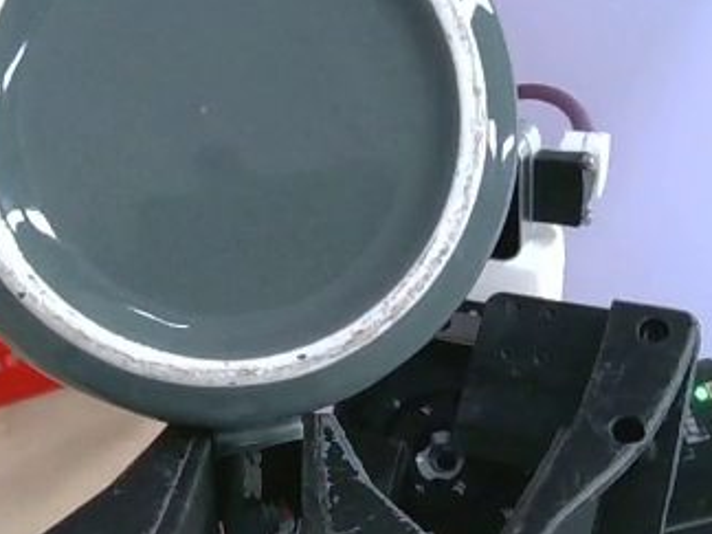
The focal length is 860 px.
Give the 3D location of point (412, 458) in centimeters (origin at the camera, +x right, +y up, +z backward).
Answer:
(1.7, -5.9, -26.4)

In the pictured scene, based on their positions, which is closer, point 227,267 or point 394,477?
point 227,267

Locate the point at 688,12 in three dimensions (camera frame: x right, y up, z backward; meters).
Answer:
(0.266, 0.204, -0.703)

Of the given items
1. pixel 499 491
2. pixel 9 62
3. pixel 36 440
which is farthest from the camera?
pixel 36 440

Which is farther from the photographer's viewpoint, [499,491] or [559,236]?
[559,236]

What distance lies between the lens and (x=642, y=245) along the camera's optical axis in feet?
2.434

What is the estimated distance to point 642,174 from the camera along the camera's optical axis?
0.733m

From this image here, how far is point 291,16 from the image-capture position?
110mm

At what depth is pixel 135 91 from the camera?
0.356 ft

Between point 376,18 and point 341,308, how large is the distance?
0.038 m

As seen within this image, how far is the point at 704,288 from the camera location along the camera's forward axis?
735 mm

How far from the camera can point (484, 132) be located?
0.114 m

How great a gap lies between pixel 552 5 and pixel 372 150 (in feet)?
2.187

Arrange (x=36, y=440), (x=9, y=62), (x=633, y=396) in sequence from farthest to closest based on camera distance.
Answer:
(x=36, y=440) > (x=633, y=396) > (x=9, y=62)

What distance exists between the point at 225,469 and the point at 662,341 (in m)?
0.144

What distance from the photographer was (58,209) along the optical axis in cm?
10.9

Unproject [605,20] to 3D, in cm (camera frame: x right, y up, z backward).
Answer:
(20.5, 20.3, -72.0)

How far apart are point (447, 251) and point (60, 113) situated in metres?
0.053

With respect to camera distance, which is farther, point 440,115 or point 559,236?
point 559,236

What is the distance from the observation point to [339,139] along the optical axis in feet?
0.369

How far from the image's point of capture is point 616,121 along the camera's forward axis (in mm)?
731

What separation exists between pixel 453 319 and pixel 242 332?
0.546ft
